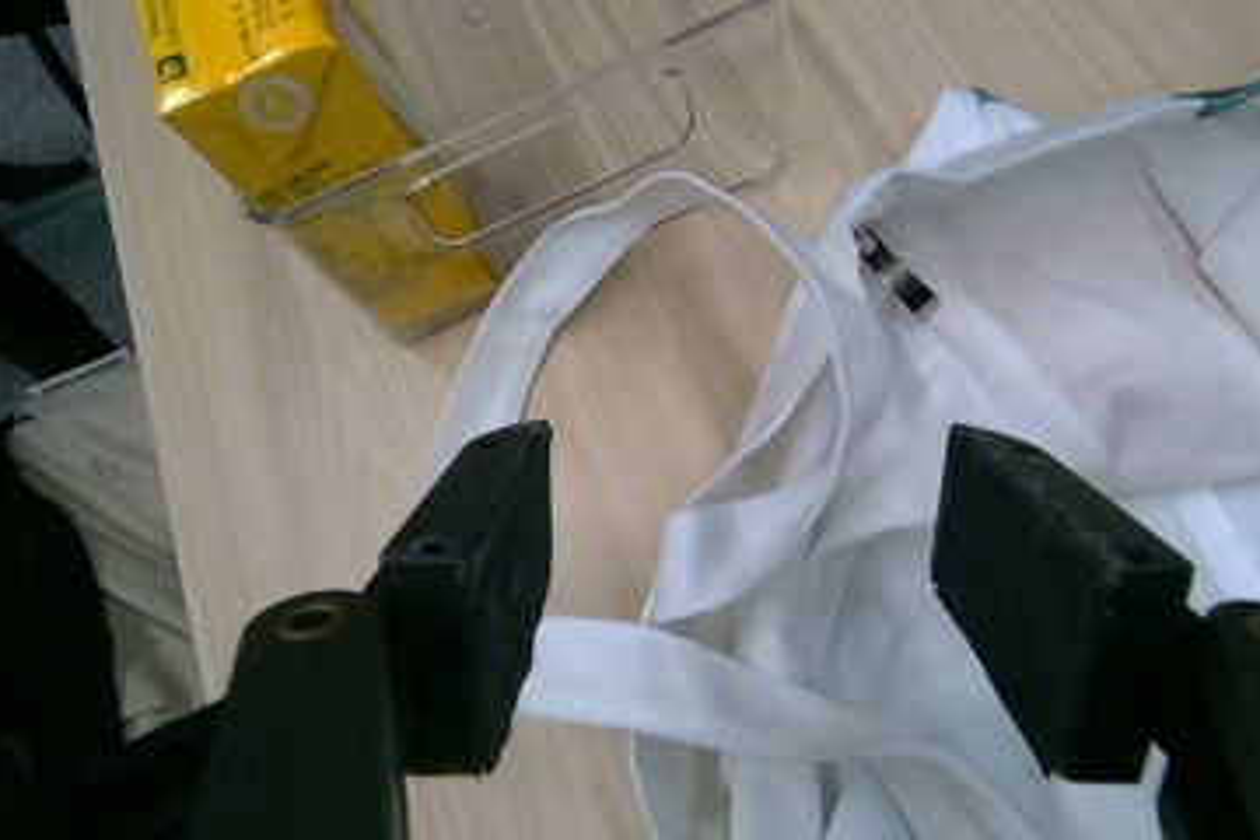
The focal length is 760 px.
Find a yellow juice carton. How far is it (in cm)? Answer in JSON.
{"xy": [267, 96], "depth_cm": 16.1}
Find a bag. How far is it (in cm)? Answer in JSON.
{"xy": [1160, 250], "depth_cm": 22.2}
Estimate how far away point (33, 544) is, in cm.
33.1
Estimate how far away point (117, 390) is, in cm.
37.8
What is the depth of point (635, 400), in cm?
24.3
